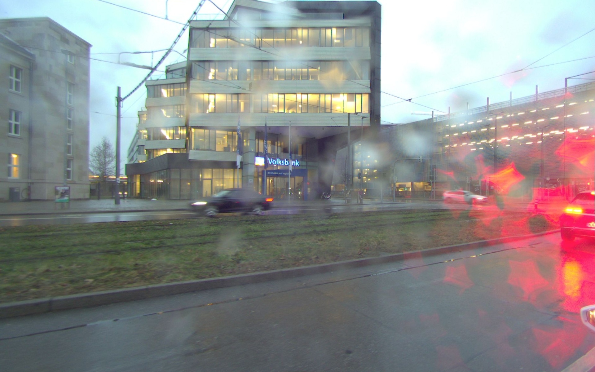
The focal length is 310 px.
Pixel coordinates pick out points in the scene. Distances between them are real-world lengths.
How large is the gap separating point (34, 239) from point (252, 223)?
6.32m

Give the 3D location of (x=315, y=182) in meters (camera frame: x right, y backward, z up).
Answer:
(2.26, -43.53, 0.81)

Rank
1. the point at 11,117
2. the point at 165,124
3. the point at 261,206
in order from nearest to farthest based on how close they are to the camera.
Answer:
the point at 261,206 < the point at 11,117 < the point at 165,124

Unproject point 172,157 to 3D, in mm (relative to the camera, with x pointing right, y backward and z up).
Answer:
(-15759, -37750, 3643)

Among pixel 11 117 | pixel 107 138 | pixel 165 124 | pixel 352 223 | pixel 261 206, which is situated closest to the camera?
pixel 352 223

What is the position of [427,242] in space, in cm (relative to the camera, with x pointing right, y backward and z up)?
(322, -771, -132)

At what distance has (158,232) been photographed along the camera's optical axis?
9.06m

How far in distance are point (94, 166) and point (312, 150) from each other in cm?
5671

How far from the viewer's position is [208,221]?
12206 millimetres

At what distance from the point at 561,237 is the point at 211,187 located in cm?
3469

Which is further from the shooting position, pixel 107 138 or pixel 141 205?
pixel 107 138

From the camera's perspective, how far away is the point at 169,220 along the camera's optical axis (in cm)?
1266

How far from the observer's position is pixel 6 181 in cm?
2479

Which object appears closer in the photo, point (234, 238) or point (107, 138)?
point (234, 238)

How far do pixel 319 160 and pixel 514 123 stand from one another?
5867 cm

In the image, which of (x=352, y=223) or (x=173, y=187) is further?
(x=173, y=187)

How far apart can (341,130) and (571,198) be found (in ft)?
101

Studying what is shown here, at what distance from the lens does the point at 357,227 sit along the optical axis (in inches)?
425

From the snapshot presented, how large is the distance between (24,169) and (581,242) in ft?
120

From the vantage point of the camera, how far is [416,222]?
12.4 metres

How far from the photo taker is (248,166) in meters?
36.0

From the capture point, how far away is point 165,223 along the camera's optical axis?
480 inches

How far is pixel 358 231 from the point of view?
9.61 metres
